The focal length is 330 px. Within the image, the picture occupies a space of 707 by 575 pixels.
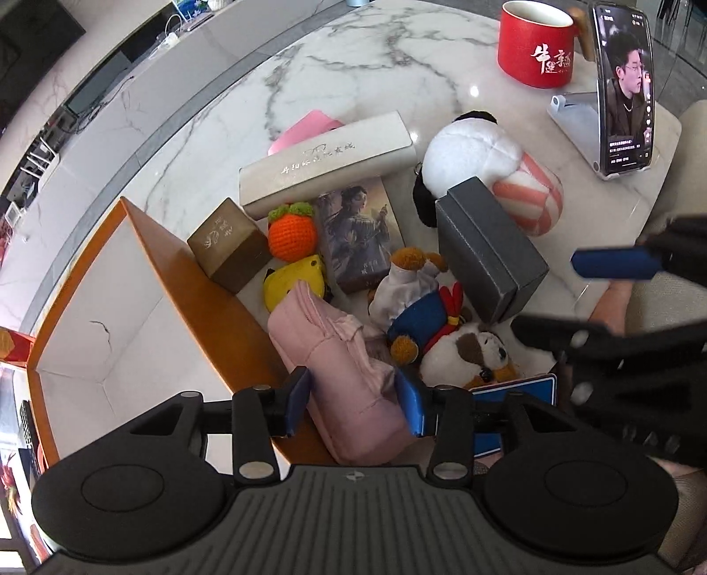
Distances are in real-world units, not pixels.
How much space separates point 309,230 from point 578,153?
0.876 feet

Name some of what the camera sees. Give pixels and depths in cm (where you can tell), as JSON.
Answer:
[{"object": "panda plush", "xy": [482, 173], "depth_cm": 19.4}, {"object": "yellow toy", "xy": [292, 279]}, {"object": "pink pouch", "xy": [349, 376], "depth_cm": 14.1}, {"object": "orange box", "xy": [212, 292]}, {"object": "stand", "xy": [579, 123], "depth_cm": 24.4}, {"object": "brown-and-white plush dog", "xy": [473, 354], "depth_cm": 16.4}]

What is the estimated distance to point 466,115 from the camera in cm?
23.6

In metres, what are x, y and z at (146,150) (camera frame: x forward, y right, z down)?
(1.263, -1.002, -0.715)

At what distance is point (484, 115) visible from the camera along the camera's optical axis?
8.98 inches

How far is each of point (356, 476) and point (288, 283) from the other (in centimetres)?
20.9

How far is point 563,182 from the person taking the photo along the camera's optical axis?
0.240m

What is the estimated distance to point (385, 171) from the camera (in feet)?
0.863

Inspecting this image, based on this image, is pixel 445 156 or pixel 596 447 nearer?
pixel 596 447

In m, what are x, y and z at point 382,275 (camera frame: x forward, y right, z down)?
(0.237, 0.021, -0.016)

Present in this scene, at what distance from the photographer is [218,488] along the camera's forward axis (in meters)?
0.052

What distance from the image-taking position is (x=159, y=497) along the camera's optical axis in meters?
0.046

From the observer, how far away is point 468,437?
0.073 metres

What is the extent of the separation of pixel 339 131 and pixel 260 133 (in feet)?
0.531

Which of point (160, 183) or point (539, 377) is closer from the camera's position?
point (539, 377)

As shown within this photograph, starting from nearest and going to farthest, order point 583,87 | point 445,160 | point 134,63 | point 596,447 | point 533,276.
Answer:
1. point 596,447
2. point 533,276
3. point 445,160
4. point 583,87
5. point 134,63

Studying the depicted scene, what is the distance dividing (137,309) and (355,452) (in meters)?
0.288

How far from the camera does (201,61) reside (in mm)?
1186
